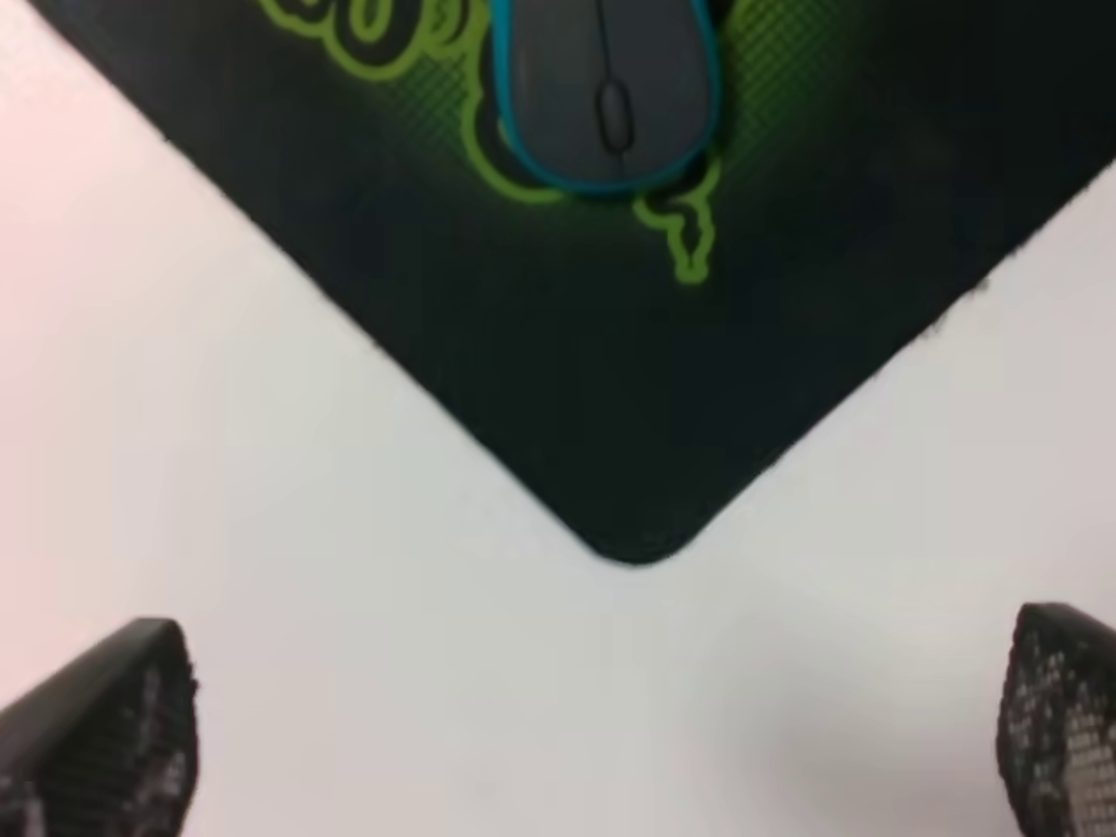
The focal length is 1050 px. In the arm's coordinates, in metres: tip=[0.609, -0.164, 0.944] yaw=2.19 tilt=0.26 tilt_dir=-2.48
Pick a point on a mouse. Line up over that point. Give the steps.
Mouse: pixel (605, 82)
Where the gripper would land: (576, 452)
Gap right in the picture ≈ 0.007 m
Gap up in the picture ≈ 0.096 m
Picture right, in the arm's axes = (cos(yaw), sin(yaw)) = (cos(2.19), sin(2.19)) = (-0.580, 0.814)
Picture up, in the arm's axes = (-sin(yaw), cos(yaw)) = (-0.814, -0.580)
Move = gap right × picture right + gap up × picture up = 0.007 × (-0.580, 0.814) + 0.096 × (-0.814, -0.580) = (-0.082, -0.050) m
Goal = tip + move = (0.609, -0.164) + (-0.082, -0.050) = (0.527, -0.214) m
Distance to move = √((-0.082)² + (-0.050)²) = 0.096 m
Lined up before the move (within 0.02 m)? 0.096 ≥ 0.02, so no
